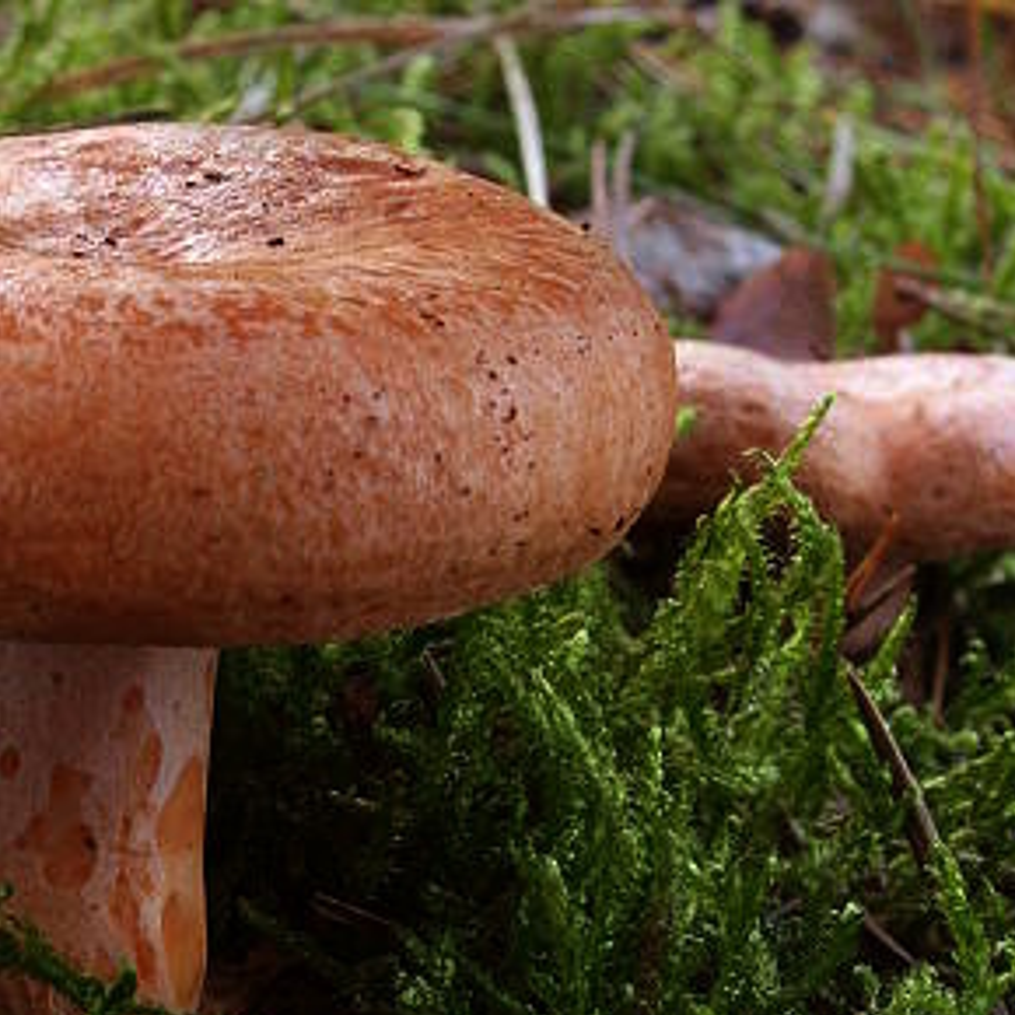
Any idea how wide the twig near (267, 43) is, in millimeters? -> About 3 mm.
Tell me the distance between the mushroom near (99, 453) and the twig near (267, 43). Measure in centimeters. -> Approximately 15.0 cm.
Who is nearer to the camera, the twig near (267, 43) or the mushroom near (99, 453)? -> The mushroom is in front.
